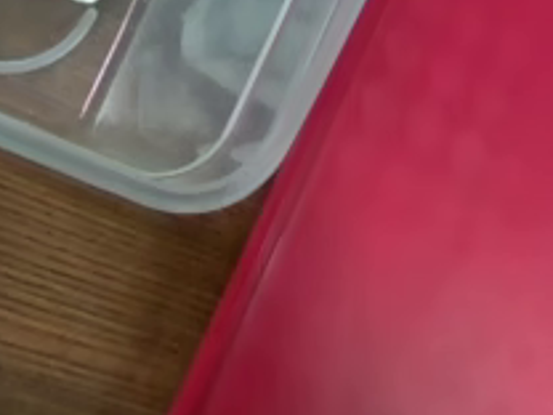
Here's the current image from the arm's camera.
Q: Please tell me the depth of point (x=150, y=232) as seen from the camera. (in cm) A rough figure will do.
A: approximately 25 centimeters
Q: Which object, point (x=232, y=190) or point (x=490, y=251), has more distance to the camera?
A: point (x=490, y=251)
Q: Please report the distance between the lens and point (x=237, y=323). (in cm) A rough figure will do.
A: approximately 26 centimeters
Q: Depth reading at point (x=208, y=190)? (in cm) A rough figure will do.
A: approximately 14 centimeters
Q: ok so point (x=299, y=38) and point (x=346, y=86), which one is further away from the camera in this shot
A: point (x=346, y=86)
